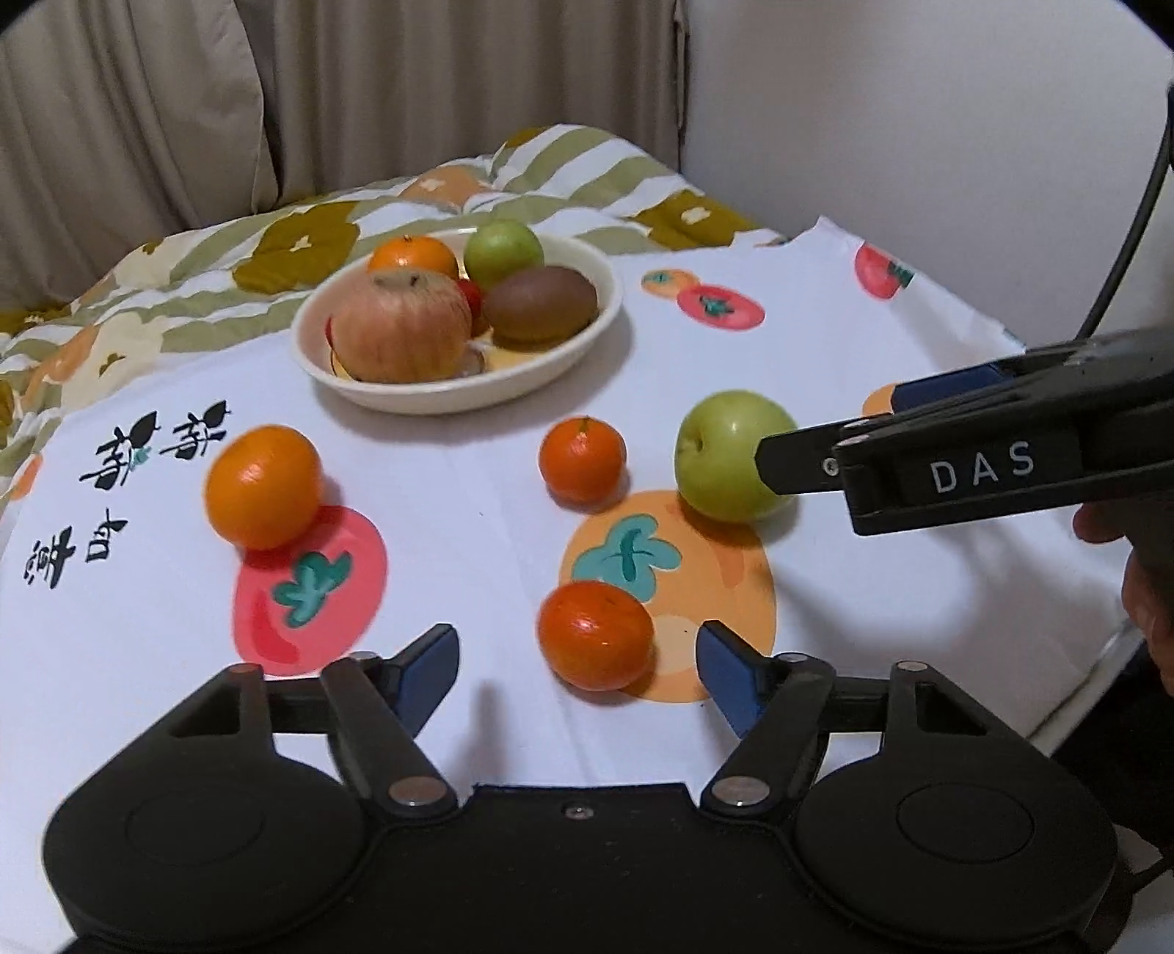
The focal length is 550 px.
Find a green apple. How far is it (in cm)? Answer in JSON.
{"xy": [727, 456], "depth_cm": 20.3}
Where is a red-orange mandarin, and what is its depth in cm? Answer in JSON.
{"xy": [595, 644], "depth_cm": 16.7}
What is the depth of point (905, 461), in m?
0.104
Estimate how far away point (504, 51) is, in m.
0.961
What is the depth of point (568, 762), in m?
0.169
